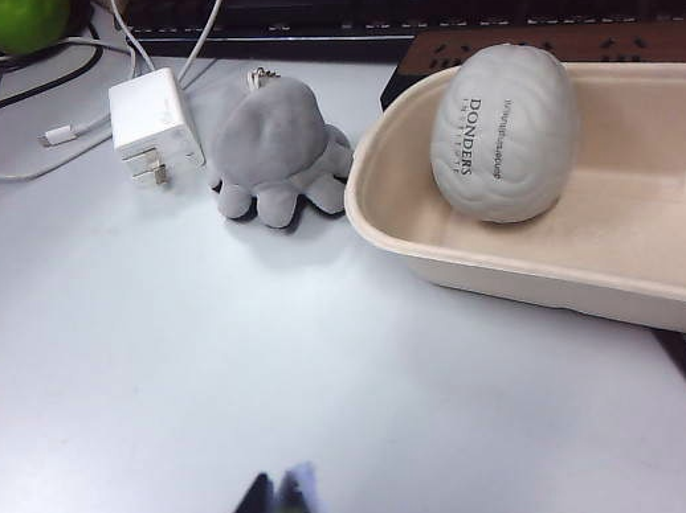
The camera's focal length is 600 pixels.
How much further from the camera does point (x=21, y=74) appear to be than point (x=409, y=439), in mm? A rough figure will do. Return JSON.
Answer: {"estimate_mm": 252}
how far is the octopus at pixel (x=277, y=155) from the charger at pixel (x=151, y=122) in real life
Measure in mm. A rough figure will do. Return JSON.
Answer: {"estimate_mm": 105}
Does the octopus at pixel (x=277, y=155) sit beyond the 100 mm mark from the camera? Return JSON.
Answer: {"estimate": true}
nearer the camera? the charger at pixel (x=151, y=122) or point (x=45, y=72)
Return JSON.
Answer: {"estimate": "charger at pixel (x=151, y=122)"}
Please determine whether point (x=424, y=13) is closer to the camera than point (x=273, y=218). Return JSON.
Answer: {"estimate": false}
